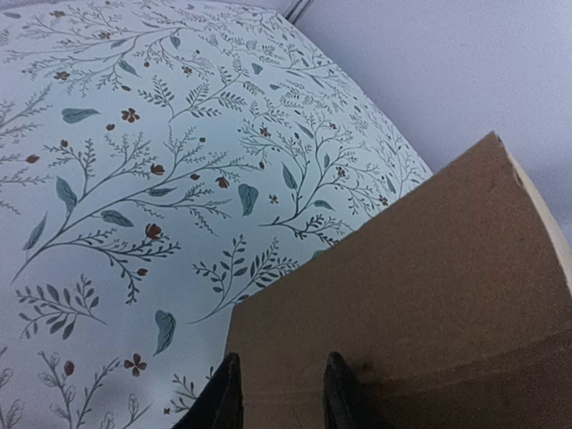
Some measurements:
fingertips → the cardboard located at column 441, row 301: 6 cm
